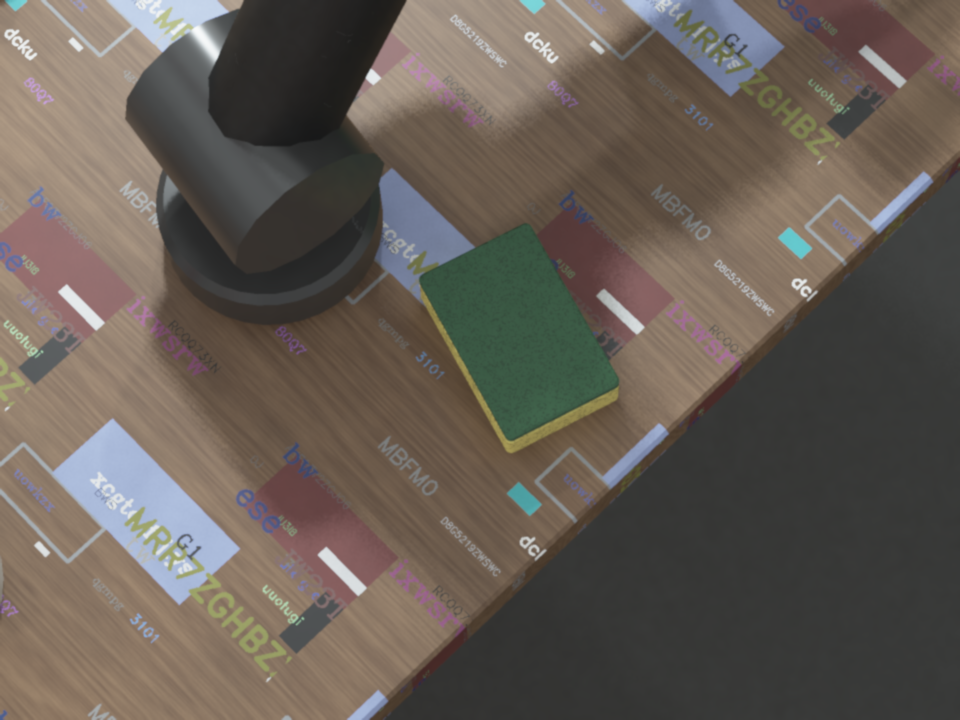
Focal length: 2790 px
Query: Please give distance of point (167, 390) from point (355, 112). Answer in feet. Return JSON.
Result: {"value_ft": 0.5}
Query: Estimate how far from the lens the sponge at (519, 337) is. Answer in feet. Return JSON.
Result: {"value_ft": 4.2}
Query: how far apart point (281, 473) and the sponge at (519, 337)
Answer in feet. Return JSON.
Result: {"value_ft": 0.4}
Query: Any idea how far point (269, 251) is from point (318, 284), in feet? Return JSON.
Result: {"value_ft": 0.2}
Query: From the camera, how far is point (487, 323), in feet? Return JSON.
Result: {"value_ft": 4.2}
